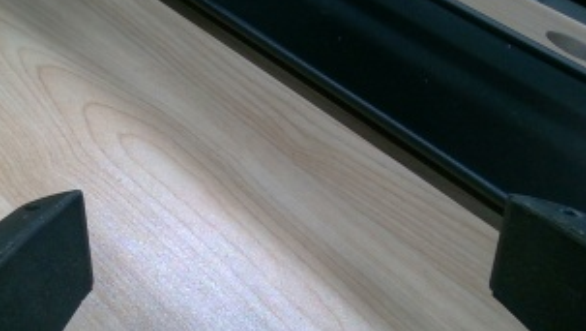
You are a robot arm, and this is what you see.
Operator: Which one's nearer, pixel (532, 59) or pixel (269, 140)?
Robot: Pixel (269, 140).
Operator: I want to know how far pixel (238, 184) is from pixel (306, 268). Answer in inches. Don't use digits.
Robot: Two inches.
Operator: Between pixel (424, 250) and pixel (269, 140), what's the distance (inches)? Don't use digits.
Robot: Four inches.
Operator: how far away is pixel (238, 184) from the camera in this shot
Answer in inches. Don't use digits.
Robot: Nine inches.
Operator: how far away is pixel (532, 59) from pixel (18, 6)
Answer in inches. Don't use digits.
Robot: Seventeen inches.
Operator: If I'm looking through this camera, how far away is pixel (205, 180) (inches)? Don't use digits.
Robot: Eight inches.
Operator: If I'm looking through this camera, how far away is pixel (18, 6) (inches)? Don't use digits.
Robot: Ten inches.
